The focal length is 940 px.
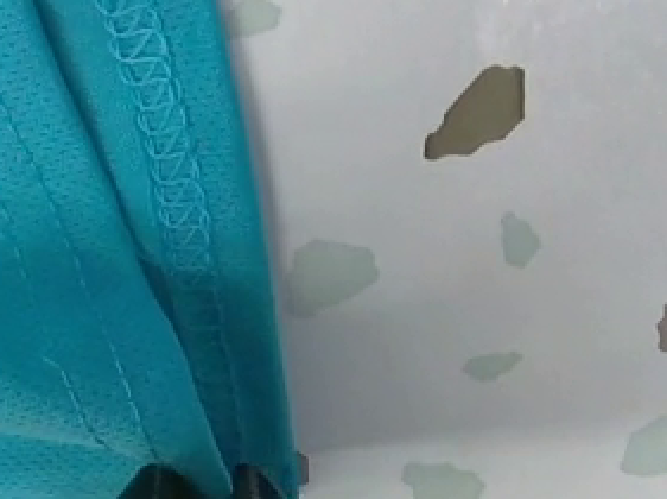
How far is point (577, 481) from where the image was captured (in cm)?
15.7

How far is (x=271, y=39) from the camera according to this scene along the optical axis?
124 millimetres

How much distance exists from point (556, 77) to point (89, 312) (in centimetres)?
7.2

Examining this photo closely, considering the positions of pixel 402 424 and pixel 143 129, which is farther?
pixel 402 424

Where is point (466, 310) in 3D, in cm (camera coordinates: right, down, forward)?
(1.9, 0.9, 14.2)

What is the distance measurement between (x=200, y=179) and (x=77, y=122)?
0.018m

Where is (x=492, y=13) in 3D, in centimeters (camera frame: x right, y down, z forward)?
(1.9, -2.8, 12.2)

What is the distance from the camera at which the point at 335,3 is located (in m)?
0.121

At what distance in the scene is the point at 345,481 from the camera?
0.519 ft

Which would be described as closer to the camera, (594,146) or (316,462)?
(594,146)

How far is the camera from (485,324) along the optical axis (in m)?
0.143

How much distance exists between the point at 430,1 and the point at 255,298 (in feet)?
0.152

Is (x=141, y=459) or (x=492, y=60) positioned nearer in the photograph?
(x=492, y=60)

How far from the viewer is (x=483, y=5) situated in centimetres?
12.1

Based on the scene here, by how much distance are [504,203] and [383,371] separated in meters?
0.032

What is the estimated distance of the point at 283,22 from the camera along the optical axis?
12.3 centimetres

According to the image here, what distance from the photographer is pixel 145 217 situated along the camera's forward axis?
0.130 m

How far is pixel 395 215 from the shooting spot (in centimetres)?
13.5

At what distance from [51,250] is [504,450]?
0.259ft

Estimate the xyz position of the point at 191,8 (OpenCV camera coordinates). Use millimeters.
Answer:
(-18, -30, 119)

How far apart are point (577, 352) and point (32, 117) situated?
8.6cm
